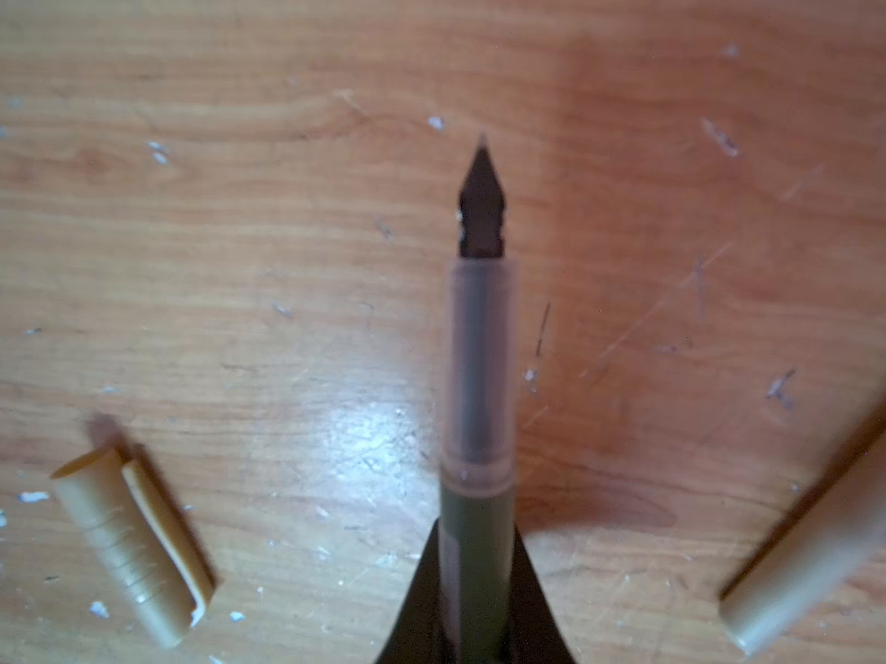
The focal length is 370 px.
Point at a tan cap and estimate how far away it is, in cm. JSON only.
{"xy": [133, 540], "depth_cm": 10.2}
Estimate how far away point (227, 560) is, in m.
0.111
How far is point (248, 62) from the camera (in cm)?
6.9
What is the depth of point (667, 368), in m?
0.078
